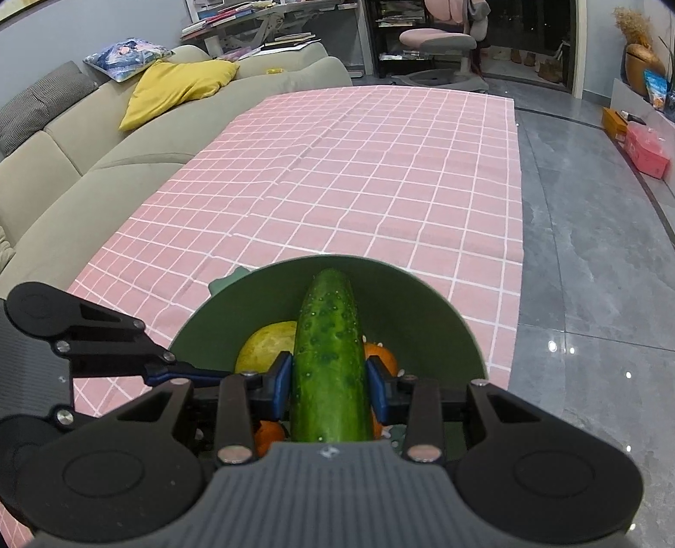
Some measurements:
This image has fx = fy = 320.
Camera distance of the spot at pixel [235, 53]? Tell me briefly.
1310 millimetres from the camera.
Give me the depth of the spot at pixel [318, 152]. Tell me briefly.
About 519 millimetres from the camera.
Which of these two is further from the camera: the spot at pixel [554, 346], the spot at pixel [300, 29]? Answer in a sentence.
The spot at pixel [300, 29] is farther.
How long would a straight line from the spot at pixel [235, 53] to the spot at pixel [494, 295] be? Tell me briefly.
1679 millimetres
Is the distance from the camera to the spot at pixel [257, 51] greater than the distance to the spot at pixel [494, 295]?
yep
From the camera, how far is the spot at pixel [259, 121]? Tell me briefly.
708 millimetres from the camera.
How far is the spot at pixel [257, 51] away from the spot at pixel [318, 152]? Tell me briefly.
About 1235 millimetres apart.
